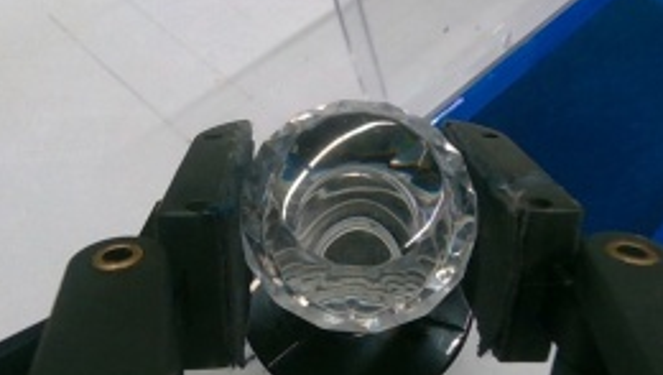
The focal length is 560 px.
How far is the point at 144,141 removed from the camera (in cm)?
20.7

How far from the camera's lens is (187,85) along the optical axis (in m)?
0.223

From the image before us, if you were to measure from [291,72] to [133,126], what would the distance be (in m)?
0.065

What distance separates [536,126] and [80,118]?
16.9cm

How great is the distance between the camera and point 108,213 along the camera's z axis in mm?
191

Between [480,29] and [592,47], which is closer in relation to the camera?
[592,47]

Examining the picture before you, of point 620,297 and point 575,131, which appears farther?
point 575,131

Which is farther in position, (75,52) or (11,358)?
(75,52)

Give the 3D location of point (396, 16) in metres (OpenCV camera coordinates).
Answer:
(0.028, -0.074, 0.242)

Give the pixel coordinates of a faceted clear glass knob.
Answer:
(360, 218)

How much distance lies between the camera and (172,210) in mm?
79

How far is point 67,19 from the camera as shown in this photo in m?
0.246

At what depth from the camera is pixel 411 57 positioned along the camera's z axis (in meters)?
0.228

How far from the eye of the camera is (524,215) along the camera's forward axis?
0.079m

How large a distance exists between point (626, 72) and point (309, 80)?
0.382 feet

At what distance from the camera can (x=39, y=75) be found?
228 millimetres

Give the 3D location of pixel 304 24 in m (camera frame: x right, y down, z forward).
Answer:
(-0.012, -0.070, 0.240)

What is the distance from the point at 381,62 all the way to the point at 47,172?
135 millimetres
